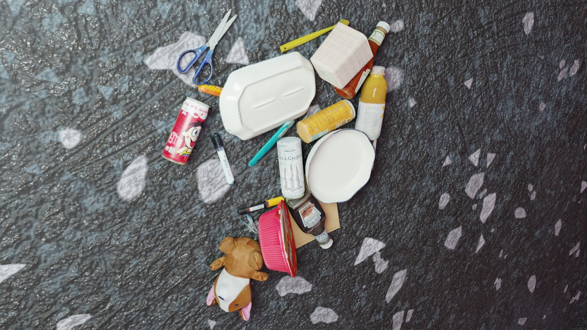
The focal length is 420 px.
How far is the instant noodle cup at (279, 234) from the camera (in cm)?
103.0
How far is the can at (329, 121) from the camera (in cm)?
104.3
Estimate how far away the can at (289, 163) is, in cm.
102.8
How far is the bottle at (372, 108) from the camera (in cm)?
109.6
